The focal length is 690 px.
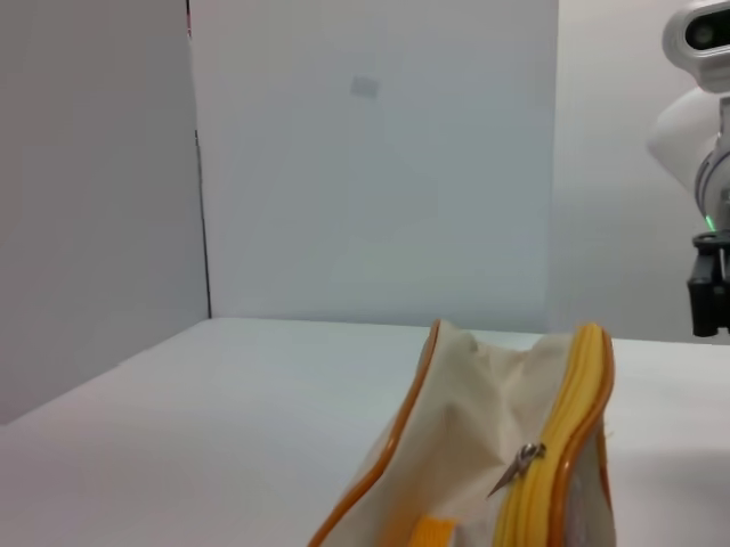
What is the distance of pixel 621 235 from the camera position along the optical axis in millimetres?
1293

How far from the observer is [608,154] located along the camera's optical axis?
1.287m

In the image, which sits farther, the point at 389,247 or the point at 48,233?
the point at 389,247

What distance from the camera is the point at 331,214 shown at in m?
0.806

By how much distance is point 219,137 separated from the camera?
815 millimetres

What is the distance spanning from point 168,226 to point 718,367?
55.9cm

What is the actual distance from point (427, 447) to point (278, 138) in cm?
61.8

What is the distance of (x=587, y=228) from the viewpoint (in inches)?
51.50

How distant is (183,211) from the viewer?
0.787 m

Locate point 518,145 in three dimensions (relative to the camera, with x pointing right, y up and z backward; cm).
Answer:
(17.3, 14.1, -74.9)

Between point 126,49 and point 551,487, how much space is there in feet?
2.049

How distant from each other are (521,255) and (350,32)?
0.309 m

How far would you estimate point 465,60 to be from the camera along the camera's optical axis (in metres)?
0.743

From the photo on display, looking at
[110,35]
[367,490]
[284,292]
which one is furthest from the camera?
[284,292]

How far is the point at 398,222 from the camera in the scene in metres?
0.791

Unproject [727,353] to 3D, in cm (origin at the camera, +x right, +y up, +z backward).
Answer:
(34.9, -7.3, -66.2)

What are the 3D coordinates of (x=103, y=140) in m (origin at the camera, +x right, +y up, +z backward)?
(-0.234, 0.125, -0.644)

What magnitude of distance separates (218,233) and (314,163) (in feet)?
0.481

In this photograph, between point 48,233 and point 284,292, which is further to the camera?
point 284,292

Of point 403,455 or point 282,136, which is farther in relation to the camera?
point 282,136

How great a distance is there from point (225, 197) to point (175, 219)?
7.9 cm

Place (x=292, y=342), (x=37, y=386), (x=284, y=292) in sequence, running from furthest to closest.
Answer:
(x=284, y=292), (x=292, y=342), (x=37, y=386)

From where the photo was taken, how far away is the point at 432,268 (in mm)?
793
